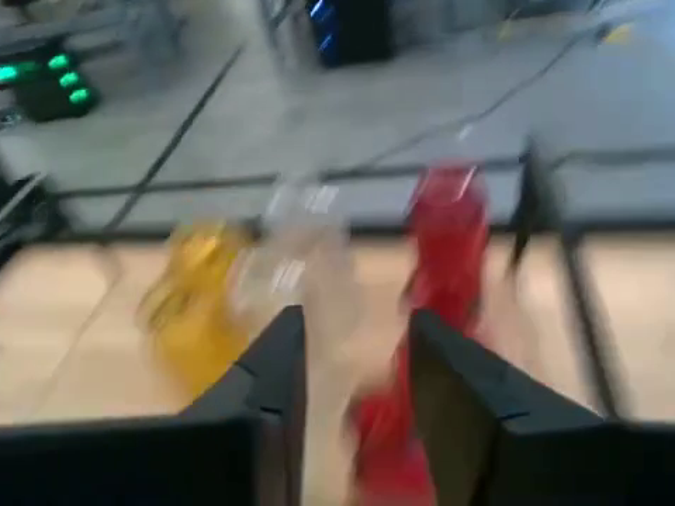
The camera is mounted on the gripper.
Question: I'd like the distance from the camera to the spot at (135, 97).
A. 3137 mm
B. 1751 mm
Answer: A

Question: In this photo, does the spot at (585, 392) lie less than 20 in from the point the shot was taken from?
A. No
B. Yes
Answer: B

